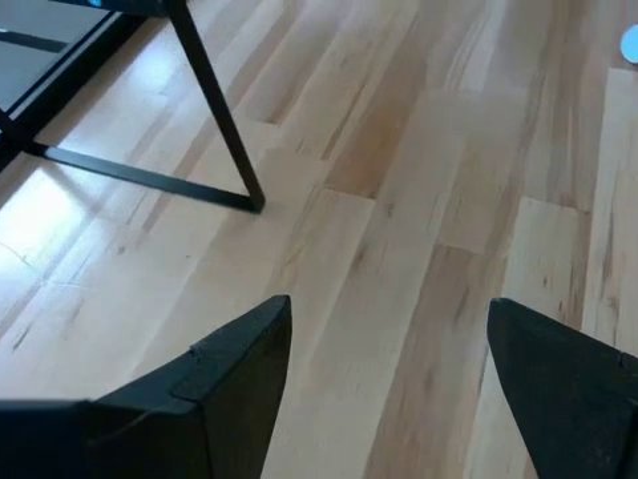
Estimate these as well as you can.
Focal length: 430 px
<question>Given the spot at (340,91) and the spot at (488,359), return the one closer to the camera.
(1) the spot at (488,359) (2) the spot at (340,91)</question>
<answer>1</answer>
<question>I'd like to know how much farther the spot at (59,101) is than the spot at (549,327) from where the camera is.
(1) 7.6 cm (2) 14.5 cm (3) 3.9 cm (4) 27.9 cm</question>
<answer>4</answer>
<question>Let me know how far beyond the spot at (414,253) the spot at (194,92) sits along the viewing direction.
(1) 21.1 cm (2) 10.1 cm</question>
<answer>2</answer>
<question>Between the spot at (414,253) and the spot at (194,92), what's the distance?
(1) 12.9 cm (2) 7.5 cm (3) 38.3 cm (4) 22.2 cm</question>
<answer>4</answer>
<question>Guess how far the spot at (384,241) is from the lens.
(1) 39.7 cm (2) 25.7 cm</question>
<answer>2</answer>
